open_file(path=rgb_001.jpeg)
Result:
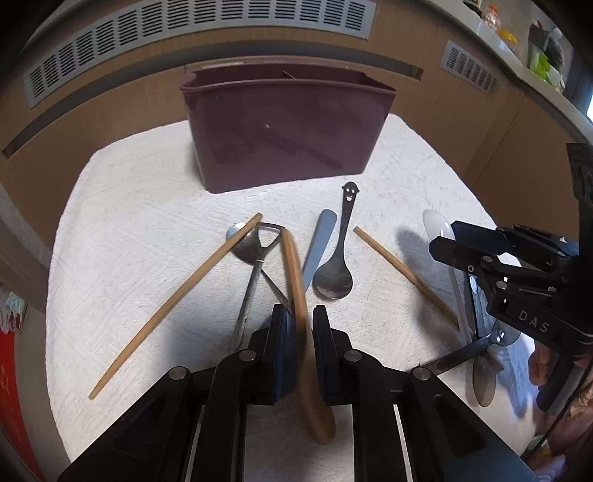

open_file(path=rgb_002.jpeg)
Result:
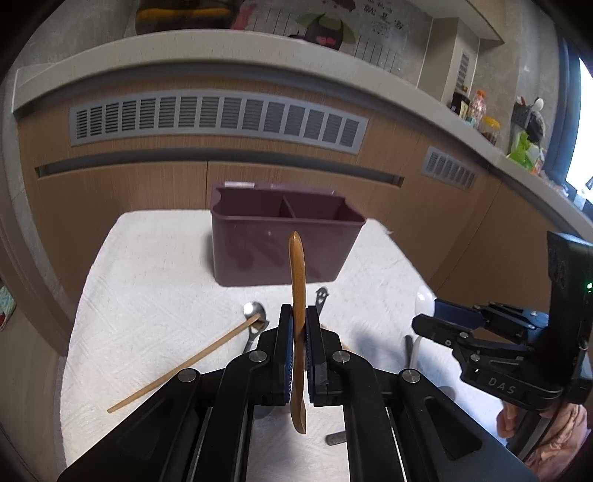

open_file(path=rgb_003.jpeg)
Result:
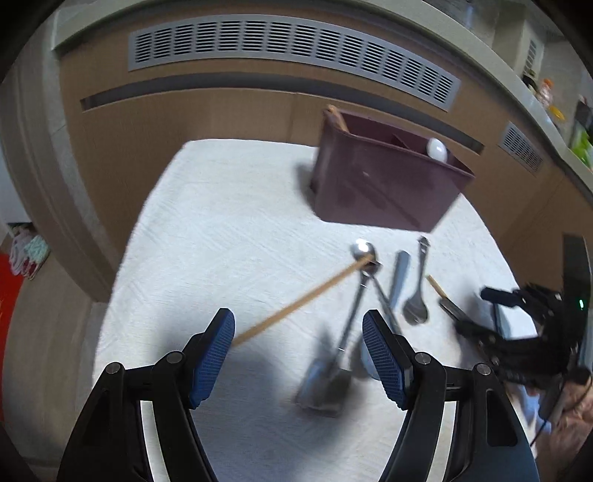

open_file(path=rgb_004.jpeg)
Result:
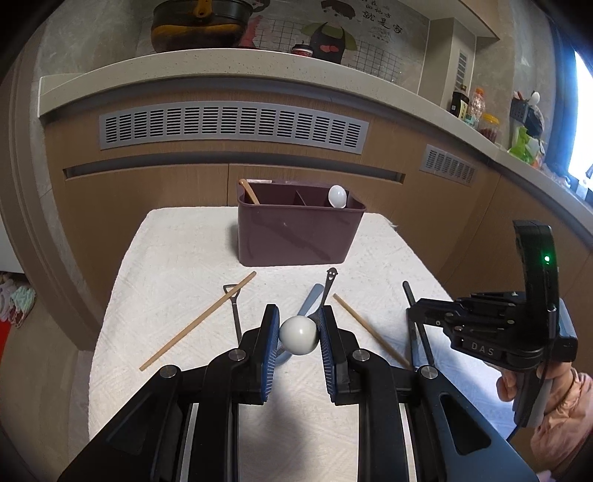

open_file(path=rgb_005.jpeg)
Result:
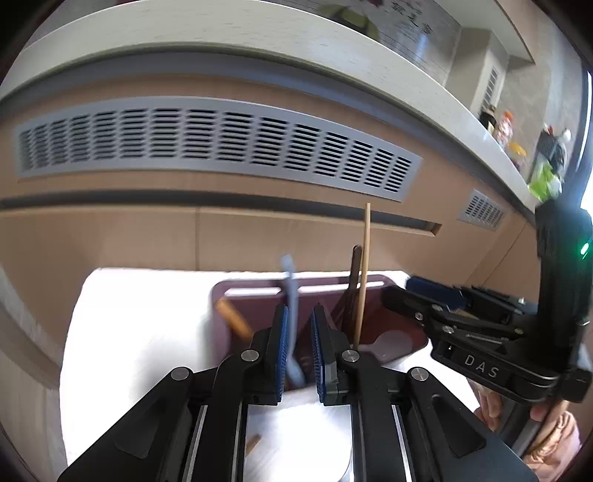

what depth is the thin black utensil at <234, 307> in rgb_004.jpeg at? 27.4 centimetres
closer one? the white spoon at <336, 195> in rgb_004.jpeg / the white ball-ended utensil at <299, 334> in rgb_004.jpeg the white ball-ended utensil
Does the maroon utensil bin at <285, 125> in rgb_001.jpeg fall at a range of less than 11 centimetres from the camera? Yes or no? no
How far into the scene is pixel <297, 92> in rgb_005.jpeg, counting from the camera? 19.2 centimetres
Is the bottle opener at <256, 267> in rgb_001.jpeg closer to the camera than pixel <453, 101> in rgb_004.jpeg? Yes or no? yes
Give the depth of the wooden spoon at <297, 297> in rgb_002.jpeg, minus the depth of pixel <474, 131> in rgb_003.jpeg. -23.0 centimetres
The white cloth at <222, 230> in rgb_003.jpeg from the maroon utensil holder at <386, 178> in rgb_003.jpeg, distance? 16.9 centimetres
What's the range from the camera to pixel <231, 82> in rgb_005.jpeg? 16.9 centimetres
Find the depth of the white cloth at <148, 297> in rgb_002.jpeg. 23.4 centimetres
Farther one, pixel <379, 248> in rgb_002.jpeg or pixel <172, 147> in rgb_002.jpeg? pixel <379, 248> in rgb_002.jpeg
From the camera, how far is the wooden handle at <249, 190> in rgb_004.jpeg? 32.4 centimetres
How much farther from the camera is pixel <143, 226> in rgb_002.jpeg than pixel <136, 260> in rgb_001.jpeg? 17.6 centimetres
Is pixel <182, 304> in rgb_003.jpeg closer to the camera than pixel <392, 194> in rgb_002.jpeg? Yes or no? yes
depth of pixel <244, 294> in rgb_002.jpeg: 28.0 centimetres
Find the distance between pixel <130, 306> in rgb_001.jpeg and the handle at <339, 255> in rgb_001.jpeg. 16.8 centimetres
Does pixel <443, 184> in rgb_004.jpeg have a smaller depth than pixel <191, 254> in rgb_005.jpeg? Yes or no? no
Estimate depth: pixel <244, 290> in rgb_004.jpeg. 30.0 centimetres
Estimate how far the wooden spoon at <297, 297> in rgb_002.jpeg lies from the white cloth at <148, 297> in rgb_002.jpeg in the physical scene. 22.8 centimetres
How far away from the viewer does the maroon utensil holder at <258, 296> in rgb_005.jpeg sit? 17.4 centimetres
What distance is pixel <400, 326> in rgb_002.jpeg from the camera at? 28.9 centimetres
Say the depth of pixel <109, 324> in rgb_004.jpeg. 20.1 centimetres
